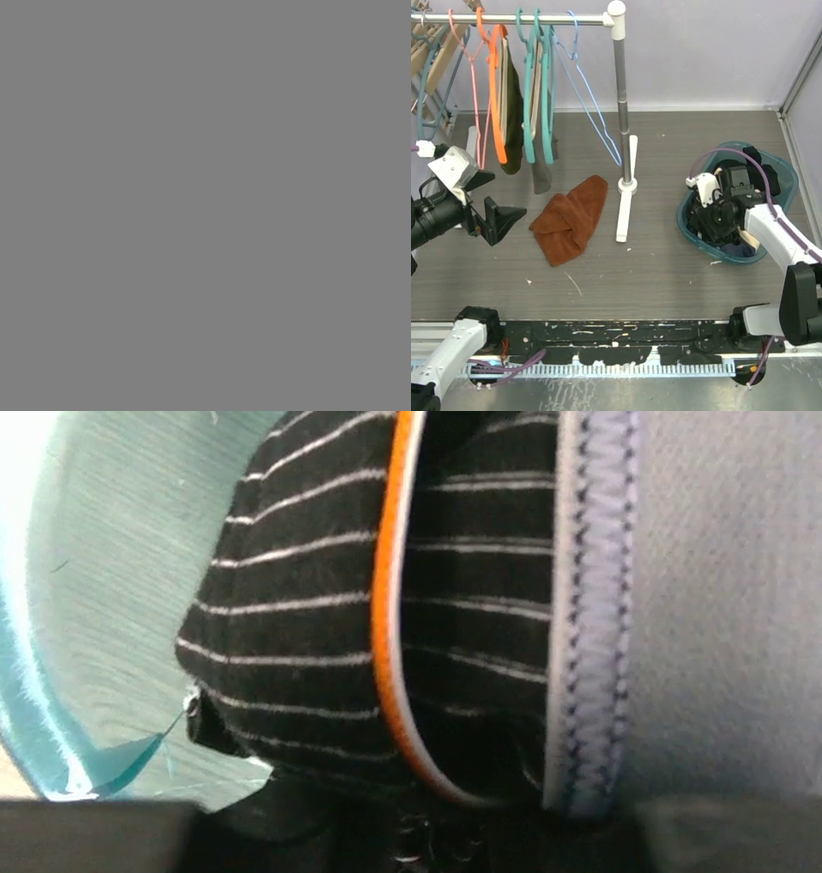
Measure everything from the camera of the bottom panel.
fingertip-to-grey waistband at <761, 526> distance	10.5 centimetres
